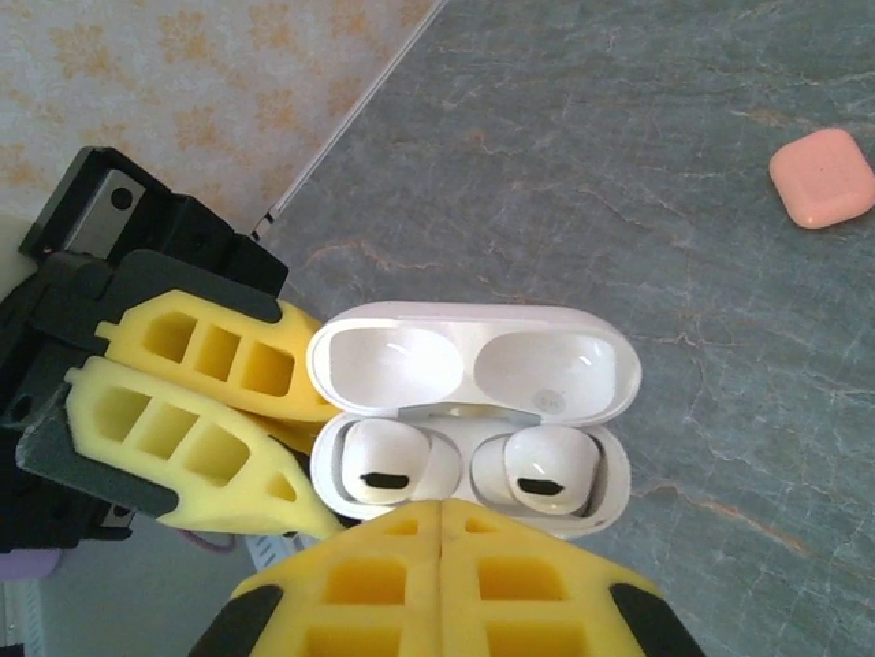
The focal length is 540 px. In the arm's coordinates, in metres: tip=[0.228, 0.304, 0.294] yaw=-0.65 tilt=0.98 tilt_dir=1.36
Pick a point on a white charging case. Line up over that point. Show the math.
White charging case: pixel (472, 360)
Going straight down, the gripper lands at: (699, 540)
Offset right in the picture ≈ 0.009 m (measured parallel to the ground, though from here the point appears left of the landing spot)
Offset up in the picture ≈ 0.027 m
Picture right, in the arm's axes = (cos(yaw), sin(yaw)) = (cos(-0.65), sin(-0.65)) = (0.796, -0.605)
Picture up, in the arm's axes = (-sin(yaw), cos(yaw)) = (0.605, 0.796)
Move = offset right × picture right + offset up × picture up = 0.009 × (0.796, -0.605) + 0.027 × (0.605, 0.796) = (0.023, 0.016) m
Goal = tip + move = (0.228, 0.304) + (0.023, 0.016) = (0.251, 0.320) m
Length of the move = √(0.023² + 0.016²) = 0.028 m
Lined up already (within 0.02 m)? 0.028 ≥ 0.02, so no
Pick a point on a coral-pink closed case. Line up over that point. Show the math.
Coral-pink closed case: pixel (822, 178)
Going straight down, the gripper lands at: (699, 540)
Offset right in the picture ≈ 0.106 m
Offset up in the picture ≈ 0.197 m
Picture right, in the arm's axes = (cos(yaw), sin(yaw)) = (cos(-0.65), sin(-0.65)) = (0.796, -0.605)
Picture up, in the arm's axes = (-sin(yaw), cos(yaw)) = (0.605, 0.796)
Move = offset right × picture right + offset up × picture up = 0.106 × (0.796, -0.605) + 0.197 × (0.605, 0.796) = (0.204, 0.093) m
Goal = tip + move = (0.228, 0.304) + (0.204, 0.093) = (0.432, 0.397) m
Length of the move = √(0.204² + 0.093²) = 0.224 m
Lined up already (within 0.02 m)? 0.224 ≥ 0.02, so no
